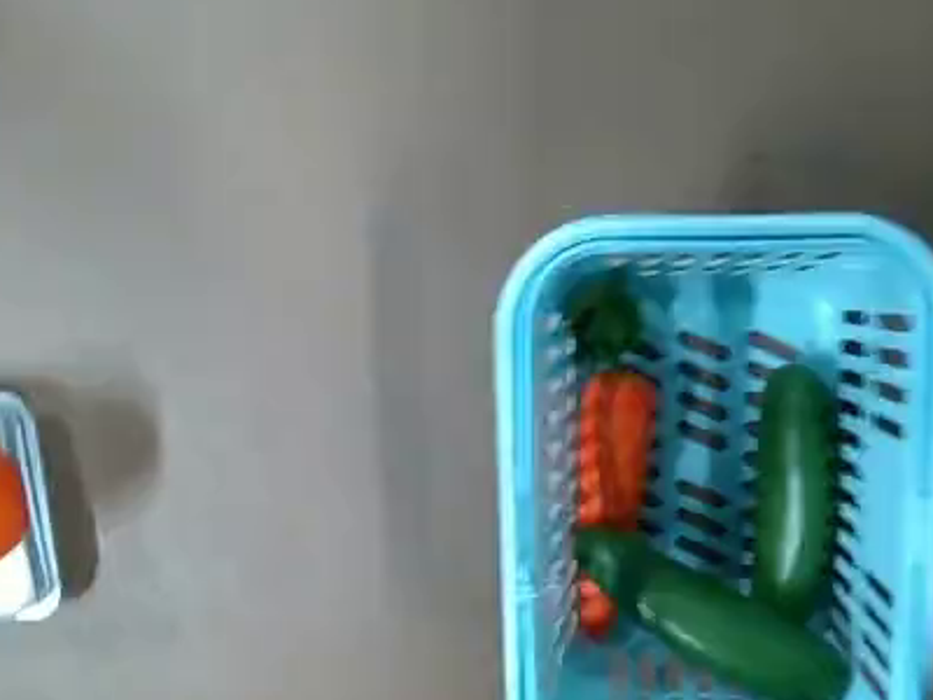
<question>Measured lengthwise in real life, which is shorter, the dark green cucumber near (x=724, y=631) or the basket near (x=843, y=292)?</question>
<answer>the dark green cucumber</answer>
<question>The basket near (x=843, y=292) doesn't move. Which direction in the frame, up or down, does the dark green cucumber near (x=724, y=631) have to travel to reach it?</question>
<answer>up</answer>
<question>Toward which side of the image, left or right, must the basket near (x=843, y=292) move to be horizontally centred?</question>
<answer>left</answer>
